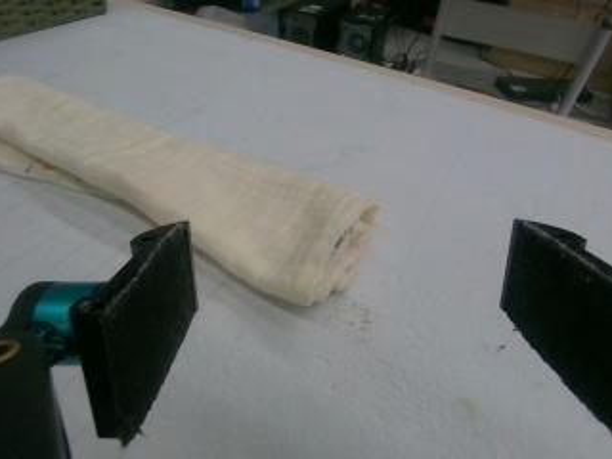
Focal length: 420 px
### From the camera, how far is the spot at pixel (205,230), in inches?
8.3 inches

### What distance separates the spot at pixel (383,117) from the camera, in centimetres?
36.1 centimetres

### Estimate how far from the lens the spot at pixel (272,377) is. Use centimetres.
17.6 centimetres

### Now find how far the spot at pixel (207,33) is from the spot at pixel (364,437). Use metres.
0.469 metres

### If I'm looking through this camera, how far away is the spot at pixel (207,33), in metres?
0.484 metres

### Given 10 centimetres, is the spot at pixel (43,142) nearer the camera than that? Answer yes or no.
no

